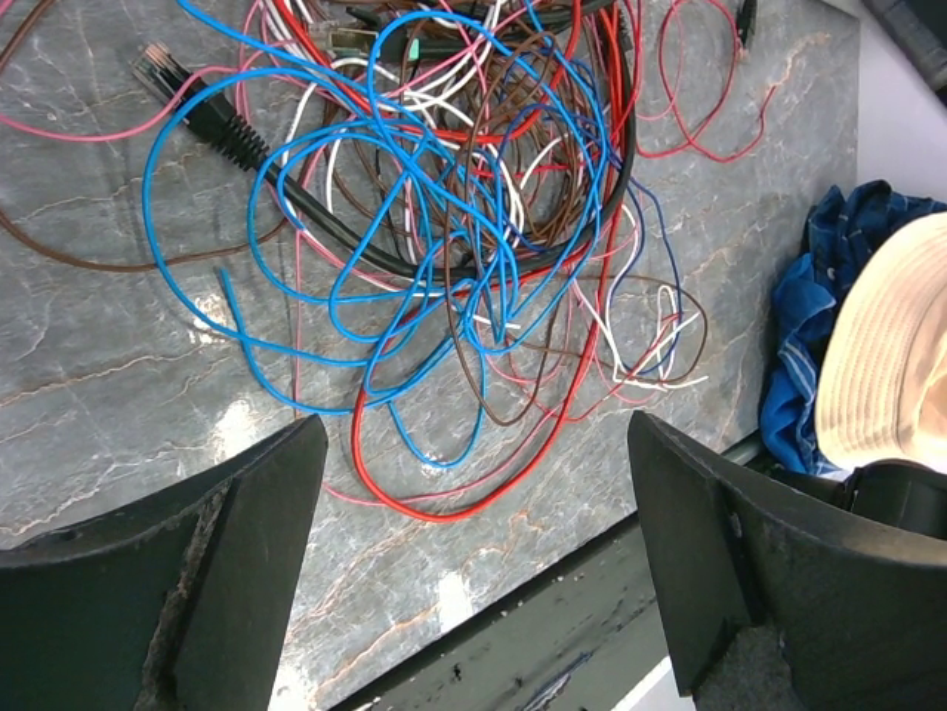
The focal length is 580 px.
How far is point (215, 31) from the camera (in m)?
0.190
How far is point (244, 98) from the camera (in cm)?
19.4
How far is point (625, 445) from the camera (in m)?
0.368
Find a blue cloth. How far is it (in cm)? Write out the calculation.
Pixel: (847, 230)
Opposite edges: (774, 457), (887, 184)
Apparent size = sqrt((887 - 774)^2 + (457 - 184)^2) = 295 px
Actual size: about 26.1 cm
Depth = focal length * actual size / apparent size = 580 * 26.1 / 295 = 51.3 cm
